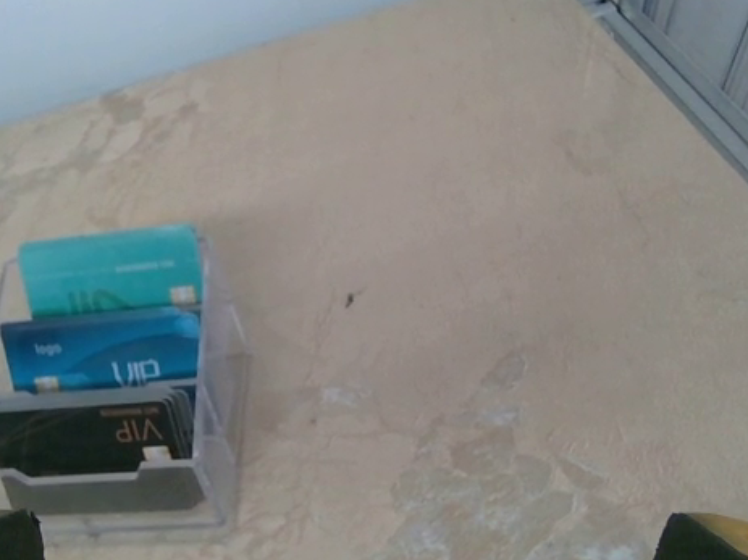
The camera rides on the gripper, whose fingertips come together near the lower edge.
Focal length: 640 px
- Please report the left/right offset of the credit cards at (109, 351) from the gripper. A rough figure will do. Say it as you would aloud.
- four inches left
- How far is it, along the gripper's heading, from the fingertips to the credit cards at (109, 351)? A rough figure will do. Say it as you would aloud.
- seven inches
